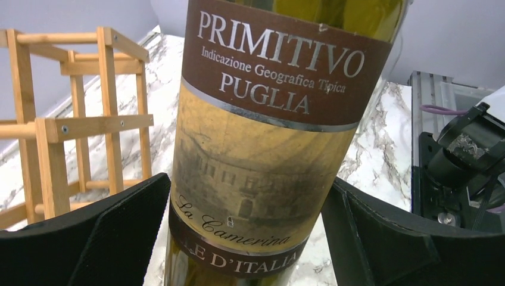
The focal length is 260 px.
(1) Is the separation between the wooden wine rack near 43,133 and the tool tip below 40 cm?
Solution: Yes
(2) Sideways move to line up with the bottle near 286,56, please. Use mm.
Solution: Right by 16 mm
